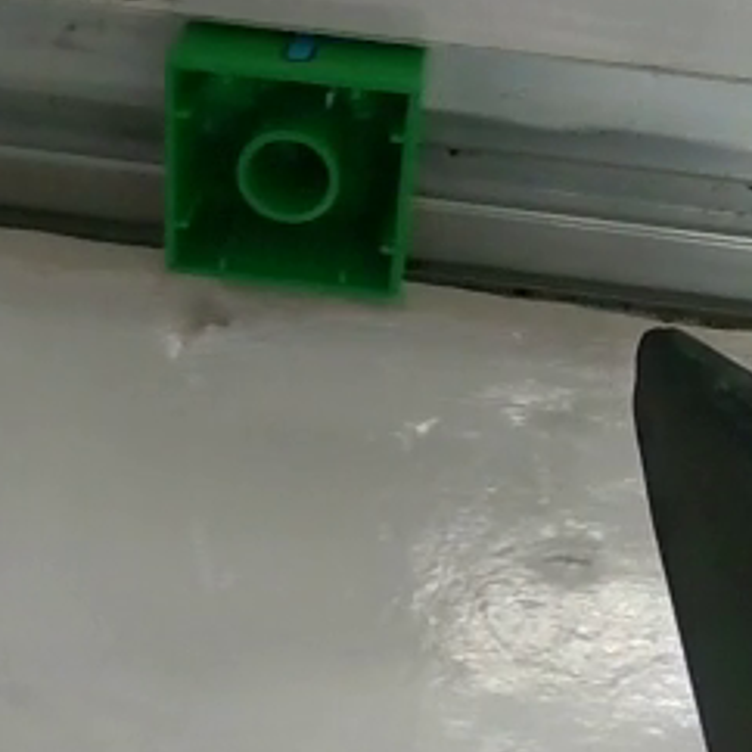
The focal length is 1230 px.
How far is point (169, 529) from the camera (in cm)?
19.0
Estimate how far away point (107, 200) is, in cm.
17.6
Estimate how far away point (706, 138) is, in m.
0.158
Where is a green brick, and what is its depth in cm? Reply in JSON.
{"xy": [293, 132], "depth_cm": 15.5}
